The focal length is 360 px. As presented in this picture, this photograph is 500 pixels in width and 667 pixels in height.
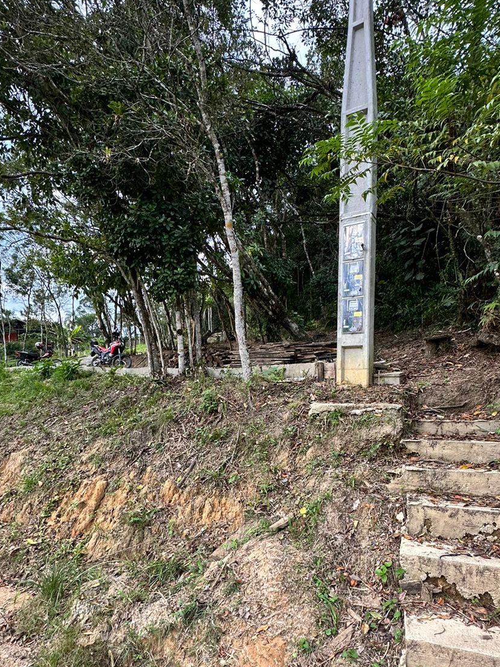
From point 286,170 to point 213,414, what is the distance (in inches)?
280

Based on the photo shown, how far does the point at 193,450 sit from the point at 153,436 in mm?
664

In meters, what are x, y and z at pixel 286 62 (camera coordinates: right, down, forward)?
(0.80, -5.31, 8.39)

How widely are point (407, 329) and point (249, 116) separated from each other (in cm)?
508

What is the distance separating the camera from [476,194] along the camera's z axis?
3.99m

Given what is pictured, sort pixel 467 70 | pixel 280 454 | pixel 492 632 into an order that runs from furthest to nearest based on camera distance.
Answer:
pixel 467 70 → pixel 280 454 → pixel 492 632

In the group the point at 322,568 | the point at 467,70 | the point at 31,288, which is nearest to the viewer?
the point at 322,568

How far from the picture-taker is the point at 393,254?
7987mm

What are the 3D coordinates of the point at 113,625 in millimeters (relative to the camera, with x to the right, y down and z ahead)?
(-1006, 2165, 2356)

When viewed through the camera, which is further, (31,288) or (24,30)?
(31,288)

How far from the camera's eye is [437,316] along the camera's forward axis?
672 cm

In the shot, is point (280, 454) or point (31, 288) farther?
point (31, 288)

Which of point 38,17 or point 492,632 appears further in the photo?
point 38,17

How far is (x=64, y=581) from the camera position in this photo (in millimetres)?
2873

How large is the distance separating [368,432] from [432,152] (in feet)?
7.30

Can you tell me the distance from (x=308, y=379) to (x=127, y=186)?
3913mm

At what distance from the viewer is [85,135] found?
5.80m

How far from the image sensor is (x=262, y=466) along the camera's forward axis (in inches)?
123

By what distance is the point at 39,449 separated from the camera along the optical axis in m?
4.66

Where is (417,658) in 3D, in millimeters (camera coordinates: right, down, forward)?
(816, 1587, 1464)

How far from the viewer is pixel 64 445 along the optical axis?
452 centimetres

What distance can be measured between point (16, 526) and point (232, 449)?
272 centimetres

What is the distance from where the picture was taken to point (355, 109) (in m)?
4.39
